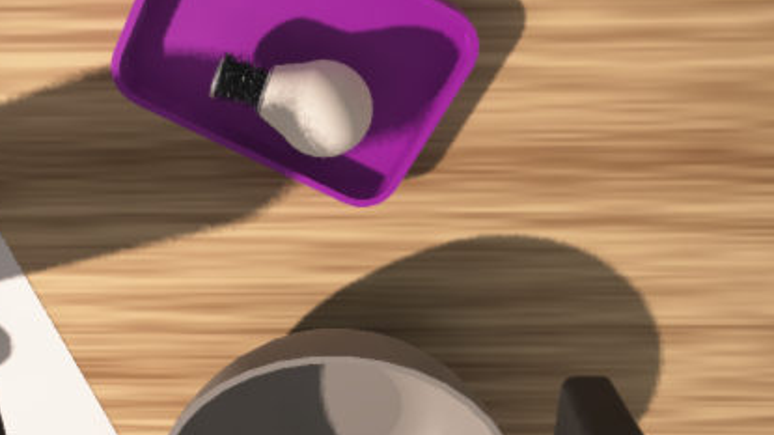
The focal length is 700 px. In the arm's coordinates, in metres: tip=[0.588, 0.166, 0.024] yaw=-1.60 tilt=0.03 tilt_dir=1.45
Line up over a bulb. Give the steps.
Bulb: at (301, 101)
Going straight down, the gripper lands at: (318, 140)
Gap right in the picture ≈ -0.005 m
Gap up in the picture ≈ 0.013 m
Picture right, in the arm's axes = (cos(yaw), sin(yaw)) = (cos(-1.60), sin(-1.60)) = (-0.029, -1.000)
Picture up, in the arm's axes = (-sin(yaw), cos(yaw)) = (1.000, -0.029)
Move = gap right × picture right + gap up × picture up = -0.005 × (-0.029, -1.000) + 0.013 × (1.000, -0.029) = (0.013, 0.005) m
Goal = tip + move = (0.588, 0.166) + (0.013, 0.005) = (0.601, 0.171) m
Length of the move = √(0.013² + 0.005²) = 0.014 m
Lined up before moving (within 0.02 m)? 0.014 < 0.02, so yes
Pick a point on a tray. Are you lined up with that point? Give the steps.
Tray: at (282, 15)
Going straight down, the gripper lands at: (318, 140)
Gap right in the picture ≈ -0.013 m
Gap up in the picture ≈ 0.033 m
Picture right, in the arm's axes = (cos(yaw), sin(yaw)) = (cos(-1.60), sin(-1.60)) = (-0.029, -1.000)
Picture up, in the arm's axes = (-sin(yaw), cos(yaw)) = (1.000, -0.029)
Move = gap right × picture right + gap up × picture up = -0.013 × (-0.029, -1.000) + 0.033 × (1.000, -0.029) = (0.033, 0.012) m
Goal = tip + move = (0.588, 0.166) + (0.033, 0.012) = (0.621, 0.178) m
Length of the move = √(0.033² + 0.012²) = 0.035 m
Lined up (within 0.02 m)? 0.035 ≥ 0.02, so no
